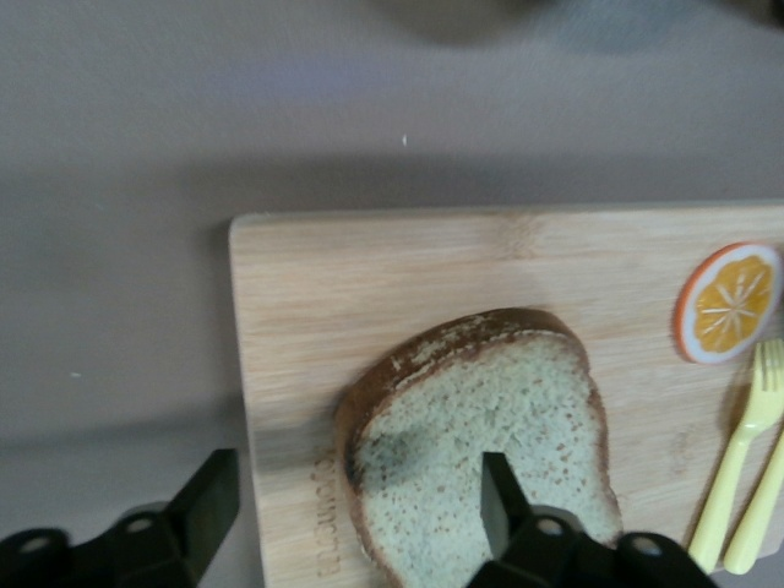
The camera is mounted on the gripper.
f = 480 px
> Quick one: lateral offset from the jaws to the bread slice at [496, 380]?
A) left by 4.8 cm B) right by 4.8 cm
B) right by 4.8 cm
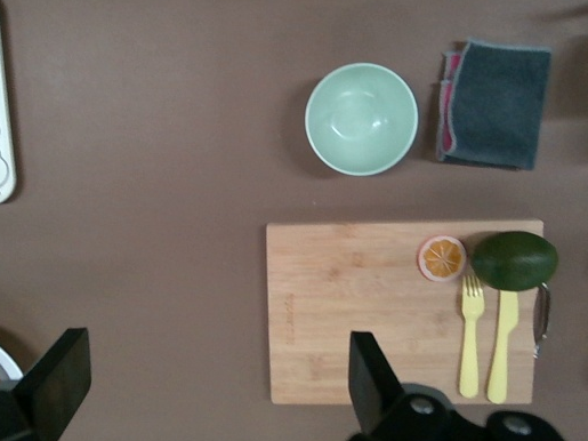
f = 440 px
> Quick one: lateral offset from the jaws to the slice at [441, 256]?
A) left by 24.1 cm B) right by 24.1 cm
B) right by 24.1 cm
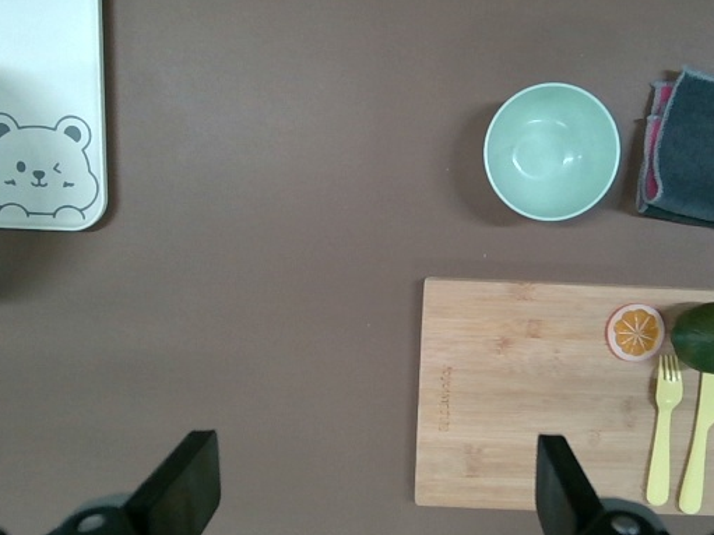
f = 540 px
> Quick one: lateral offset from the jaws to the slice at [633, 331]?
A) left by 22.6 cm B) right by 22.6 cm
B) right by 22.6 cm
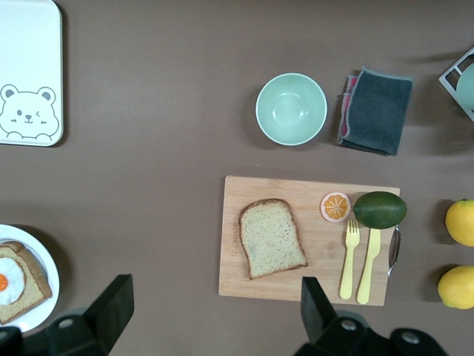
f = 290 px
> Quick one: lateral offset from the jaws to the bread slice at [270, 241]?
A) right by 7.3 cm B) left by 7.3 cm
A) right by 7.3 cm
